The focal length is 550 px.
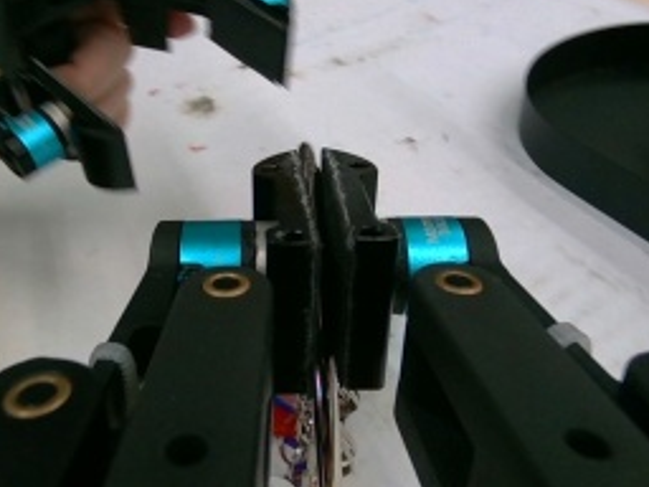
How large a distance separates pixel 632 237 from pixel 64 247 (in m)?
0.291

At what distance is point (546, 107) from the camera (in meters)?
0.352

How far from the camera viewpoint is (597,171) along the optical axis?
0.908 feet

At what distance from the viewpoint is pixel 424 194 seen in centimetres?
30.8

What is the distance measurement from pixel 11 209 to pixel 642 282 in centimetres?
34.5

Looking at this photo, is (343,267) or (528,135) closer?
(343,267)

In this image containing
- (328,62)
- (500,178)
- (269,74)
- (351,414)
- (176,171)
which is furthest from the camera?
(328,62)

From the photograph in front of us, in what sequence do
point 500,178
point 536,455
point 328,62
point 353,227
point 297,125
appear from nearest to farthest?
point 536,455, point 353,227, point 500,178, point 297,125, point 328,62

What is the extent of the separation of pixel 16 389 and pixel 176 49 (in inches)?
18.35

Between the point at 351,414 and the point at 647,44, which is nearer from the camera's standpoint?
the point at 351,414

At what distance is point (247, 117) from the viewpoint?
37.9cm

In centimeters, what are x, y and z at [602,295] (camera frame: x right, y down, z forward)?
(11.8, 2.2, 25.1)

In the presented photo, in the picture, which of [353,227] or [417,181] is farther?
[417,181]

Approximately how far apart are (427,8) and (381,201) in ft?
0.838

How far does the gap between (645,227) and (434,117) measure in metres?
0.139

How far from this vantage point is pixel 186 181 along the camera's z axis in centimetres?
33.3

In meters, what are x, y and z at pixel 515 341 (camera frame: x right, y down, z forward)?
(0.022, 0.011, 0.067)

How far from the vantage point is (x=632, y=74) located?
1.212 ft

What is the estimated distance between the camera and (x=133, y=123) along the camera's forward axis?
0.389 metres

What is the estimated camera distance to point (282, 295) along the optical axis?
8.5 cm

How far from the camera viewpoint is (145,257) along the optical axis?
287 mm

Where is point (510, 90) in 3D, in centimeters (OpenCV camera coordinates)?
(12.1, -10.1, 37.4)

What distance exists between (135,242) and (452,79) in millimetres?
242
